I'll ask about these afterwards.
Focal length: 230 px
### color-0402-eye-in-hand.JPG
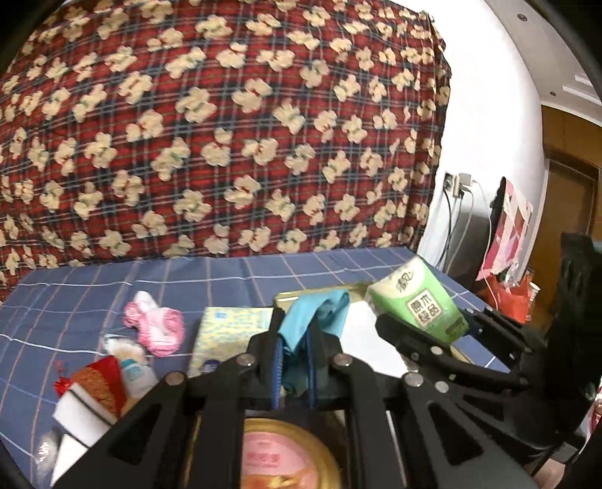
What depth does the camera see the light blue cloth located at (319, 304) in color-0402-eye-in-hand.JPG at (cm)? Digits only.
10.7
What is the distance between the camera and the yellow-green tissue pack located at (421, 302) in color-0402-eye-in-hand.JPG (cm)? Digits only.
13.2
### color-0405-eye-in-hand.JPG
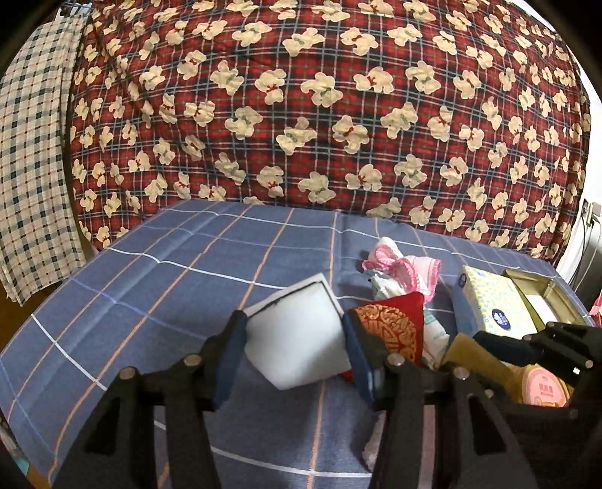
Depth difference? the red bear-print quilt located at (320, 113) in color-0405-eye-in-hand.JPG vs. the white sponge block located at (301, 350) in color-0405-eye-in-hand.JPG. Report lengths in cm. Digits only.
25.0
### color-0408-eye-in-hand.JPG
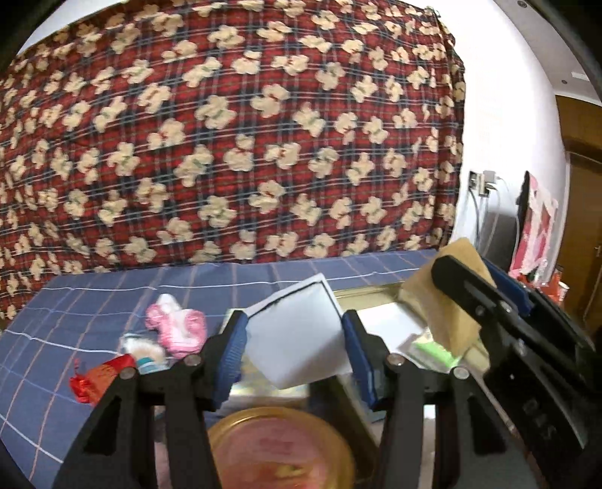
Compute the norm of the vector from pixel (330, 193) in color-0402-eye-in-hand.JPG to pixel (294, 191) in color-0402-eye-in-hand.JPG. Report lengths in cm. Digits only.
9.5
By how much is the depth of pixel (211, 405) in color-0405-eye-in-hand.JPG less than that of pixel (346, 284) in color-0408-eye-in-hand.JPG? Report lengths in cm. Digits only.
39.4
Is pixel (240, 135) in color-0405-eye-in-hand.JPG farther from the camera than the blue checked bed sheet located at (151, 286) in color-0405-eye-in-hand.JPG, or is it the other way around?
pixel (240, 135) in color-0405-eye-in-hand.JPG
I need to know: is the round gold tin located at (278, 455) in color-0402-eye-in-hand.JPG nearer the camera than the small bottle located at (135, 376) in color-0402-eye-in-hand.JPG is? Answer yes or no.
yes
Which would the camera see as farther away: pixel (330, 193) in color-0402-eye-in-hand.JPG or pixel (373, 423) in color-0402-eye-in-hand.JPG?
pixel (330, 193) in color-0402-eye-in-hand.JPG
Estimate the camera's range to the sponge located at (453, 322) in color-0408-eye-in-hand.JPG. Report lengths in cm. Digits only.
9.7
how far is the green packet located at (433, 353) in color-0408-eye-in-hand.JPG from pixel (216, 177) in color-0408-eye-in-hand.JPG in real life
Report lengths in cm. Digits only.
46.7
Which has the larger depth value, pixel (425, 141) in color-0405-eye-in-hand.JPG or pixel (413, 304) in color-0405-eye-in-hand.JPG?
pixel (425, 141) in color-0405-eye-in-hand.JPG
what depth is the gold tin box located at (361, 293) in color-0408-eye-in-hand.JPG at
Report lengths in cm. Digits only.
34.0
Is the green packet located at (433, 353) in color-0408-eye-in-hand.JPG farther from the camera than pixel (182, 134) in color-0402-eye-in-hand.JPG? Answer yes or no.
no
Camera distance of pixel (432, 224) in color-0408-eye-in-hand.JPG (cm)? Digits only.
64.4
